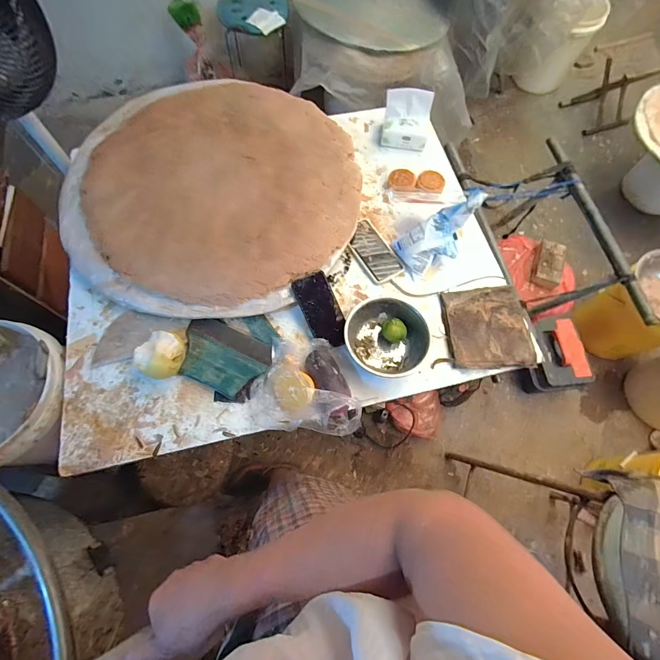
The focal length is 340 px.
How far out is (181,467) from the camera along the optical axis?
1.01m

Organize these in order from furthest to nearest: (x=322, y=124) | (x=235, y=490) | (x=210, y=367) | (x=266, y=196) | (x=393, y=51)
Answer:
1. (x=393, y=51)
2. (x=235, y=490)
3. (x=322, y=124)
4. (x=266, y=196)
5. (x=210, y=367)

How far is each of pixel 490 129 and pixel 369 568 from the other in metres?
2.31

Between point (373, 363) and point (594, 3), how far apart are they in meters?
2.02

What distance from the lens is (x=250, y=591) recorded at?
1.032ft

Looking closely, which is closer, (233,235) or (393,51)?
(233,235)

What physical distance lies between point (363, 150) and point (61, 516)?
1080 millimetres

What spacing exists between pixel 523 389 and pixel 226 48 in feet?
6.70

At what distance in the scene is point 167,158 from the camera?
0.79 meters

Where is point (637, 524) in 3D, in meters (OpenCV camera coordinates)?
(0.576, 0.364, 0.642)

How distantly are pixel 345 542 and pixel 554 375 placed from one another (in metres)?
1.26

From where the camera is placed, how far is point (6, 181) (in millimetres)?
1111

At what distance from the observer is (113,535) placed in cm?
77.2

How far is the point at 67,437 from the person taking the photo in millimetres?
627

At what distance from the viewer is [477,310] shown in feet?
2.43

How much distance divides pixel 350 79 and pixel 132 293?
1.32m

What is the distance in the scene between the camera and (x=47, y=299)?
1.23m

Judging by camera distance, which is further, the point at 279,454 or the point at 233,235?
the point at 279,454

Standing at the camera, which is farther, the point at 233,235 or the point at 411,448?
the point at 411,448

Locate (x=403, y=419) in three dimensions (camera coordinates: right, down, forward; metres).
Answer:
(0.273, 0.330, 1.270)

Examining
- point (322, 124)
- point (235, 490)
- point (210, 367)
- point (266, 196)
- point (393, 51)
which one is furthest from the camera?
point (393, 51)

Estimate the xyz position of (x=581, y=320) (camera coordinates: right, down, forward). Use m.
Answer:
(1.061, -0.038, 1.447)

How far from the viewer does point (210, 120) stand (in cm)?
85.2
